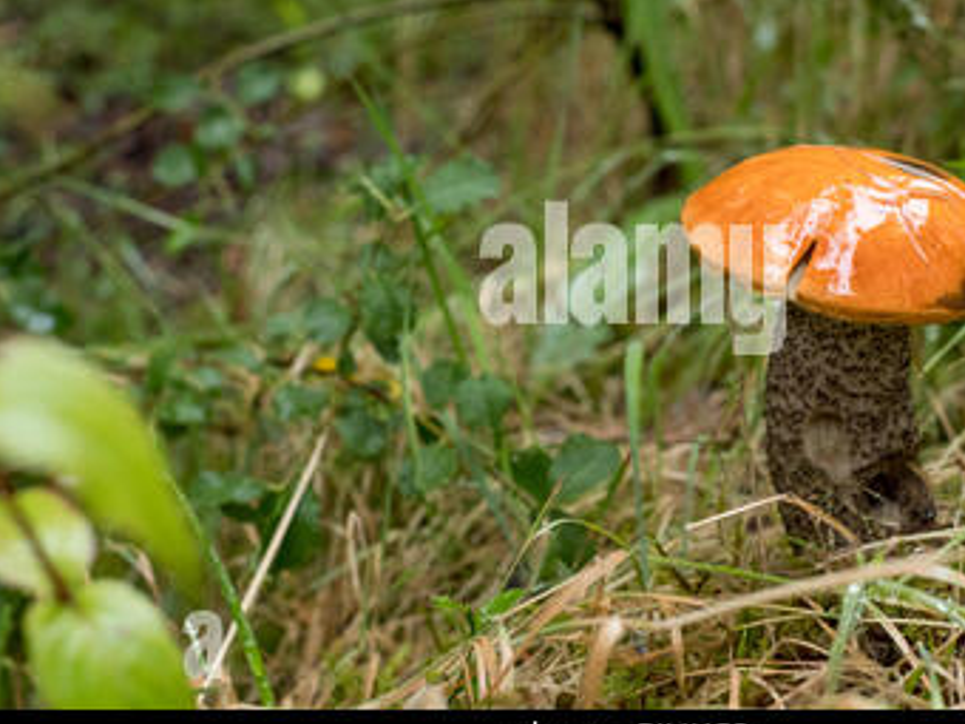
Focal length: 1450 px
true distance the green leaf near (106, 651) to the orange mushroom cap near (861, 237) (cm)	21.1
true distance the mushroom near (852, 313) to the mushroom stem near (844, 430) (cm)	6.6
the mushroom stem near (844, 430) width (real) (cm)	4.5
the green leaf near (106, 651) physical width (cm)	3.3
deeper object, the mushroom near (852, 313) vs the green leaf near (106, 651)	mushroom
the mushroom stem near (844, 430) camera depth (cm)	43.9
